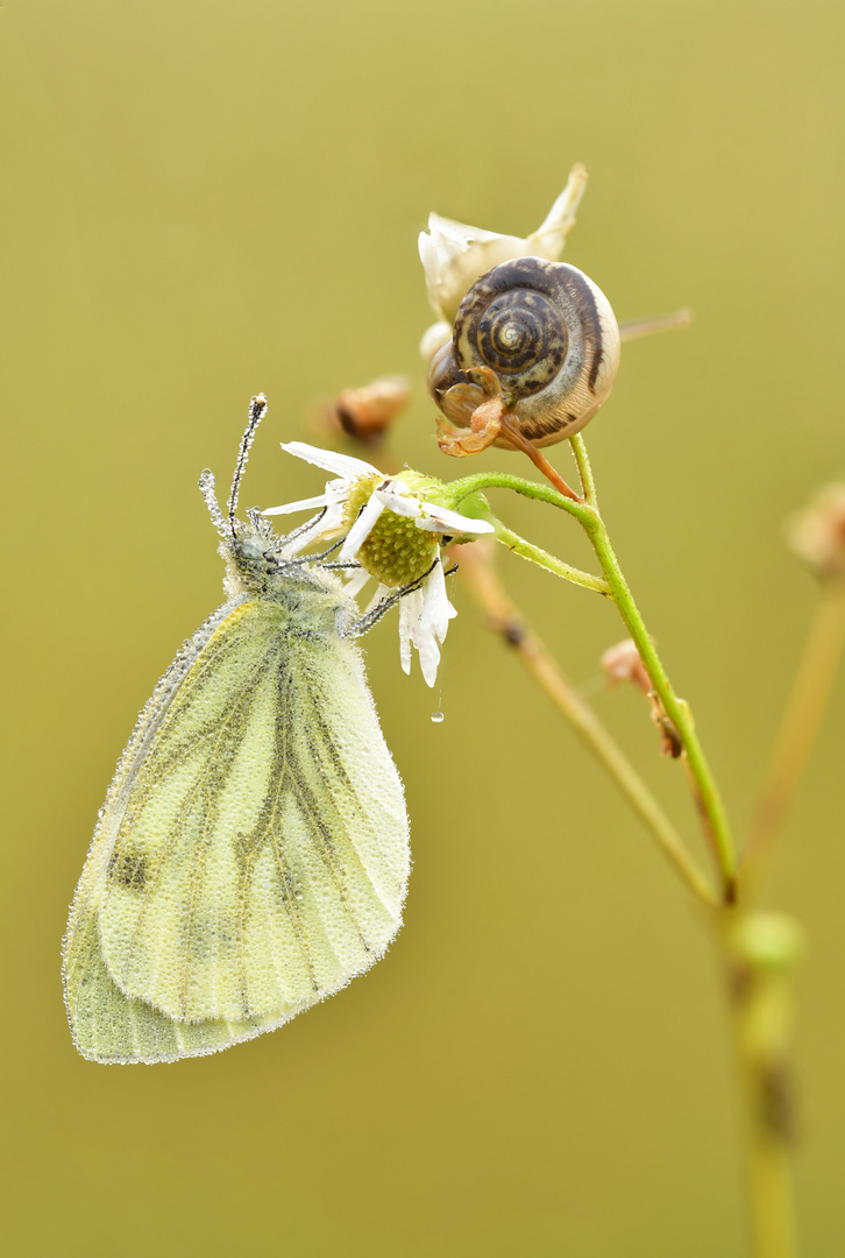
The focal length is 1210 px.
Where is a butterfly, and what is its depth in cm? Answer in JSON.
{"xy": [239, 818], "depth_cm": 7.3}
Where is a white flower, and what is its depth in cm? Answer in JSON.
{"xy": [387, 565], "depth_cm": 6.3}
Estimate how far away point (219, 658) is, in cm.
7.2
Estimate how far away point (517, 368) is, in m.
0.05
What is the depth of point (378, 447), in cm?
7.2
